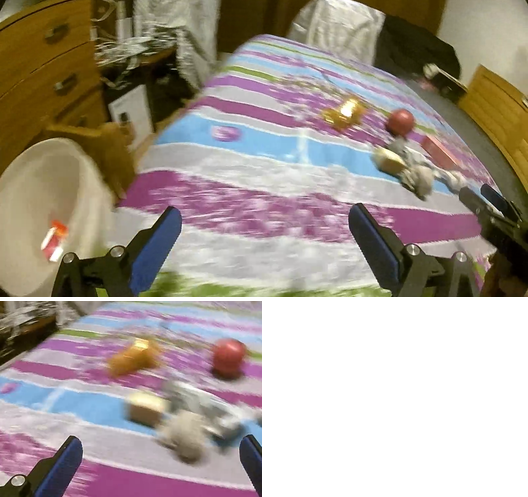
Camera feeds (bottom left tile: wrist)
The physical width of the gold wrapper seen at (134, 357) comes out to 0.05m.
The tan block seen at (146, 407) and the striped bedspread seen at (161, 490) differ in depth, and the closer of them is the striped bedspread.
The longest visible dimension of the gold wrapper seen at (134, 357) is 0.10m.
